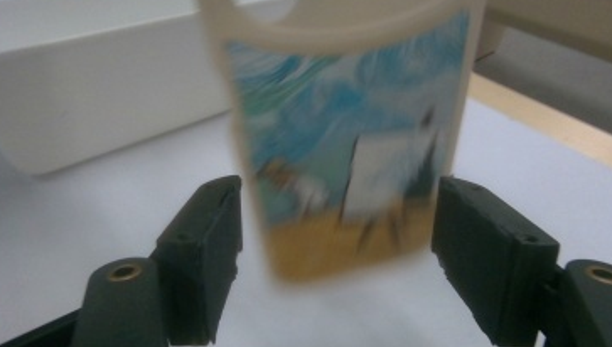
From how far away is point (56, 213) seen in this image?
242 millimetres

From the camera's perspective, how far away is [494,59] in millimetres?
1998

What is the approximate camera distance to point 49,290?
0.20 m

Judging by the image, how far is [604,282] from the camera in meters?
0.06

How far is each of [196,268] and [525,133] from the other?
1.145 feet

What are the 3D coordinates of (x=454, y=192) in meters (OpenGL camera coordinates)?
(0.037, -0.005, -0.091)

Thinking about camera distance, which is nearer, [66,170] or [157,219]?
[157,219]

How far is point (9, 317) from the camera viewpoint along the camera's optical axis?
19.0 cm

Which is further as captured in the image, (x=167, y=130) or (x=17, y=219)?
(x=167, y=130)

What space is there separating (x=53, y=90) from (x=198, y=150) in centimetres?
10.4

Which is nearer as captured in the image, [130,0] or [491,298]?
[491,298]

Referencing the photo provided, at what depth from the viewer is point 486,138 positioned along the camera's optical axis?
325 mm

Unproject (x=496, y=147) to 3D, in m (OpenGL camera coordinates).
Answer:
(0.165, 0.023, -0.316)

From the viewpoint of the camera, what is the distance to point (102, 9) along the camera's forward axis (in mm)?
309

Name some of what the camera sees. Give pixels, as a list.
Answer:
- phone case (353, 144)

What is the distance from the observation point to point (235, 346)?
0.19 metres

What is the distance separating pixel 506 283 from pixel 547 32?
1.67 metres

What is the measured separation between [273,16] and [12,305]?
10.26 inches
